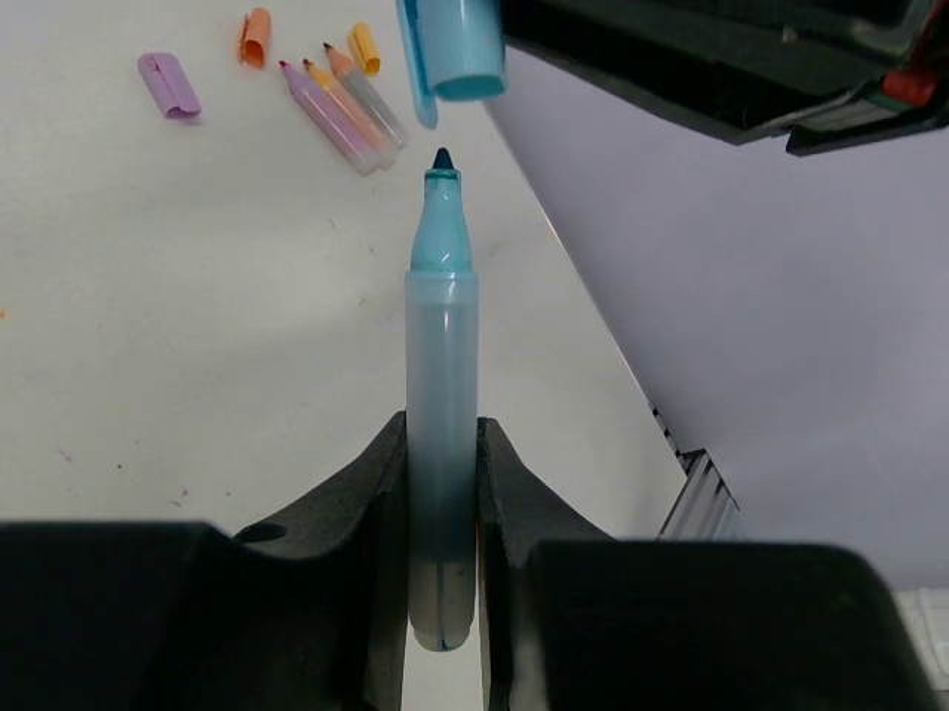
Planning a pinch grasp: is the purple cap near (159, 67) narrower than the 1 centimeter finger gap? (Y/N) N
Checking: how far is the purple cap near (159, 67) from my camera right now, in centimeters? 35.9 centimeters
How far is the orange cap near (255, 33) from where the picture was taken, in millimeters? 418 millimeters
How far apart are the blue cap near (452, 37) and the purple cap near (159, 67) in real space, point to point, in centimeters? 34.4 centimeters
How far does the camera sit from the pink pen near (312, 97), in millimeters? 448 millimeters
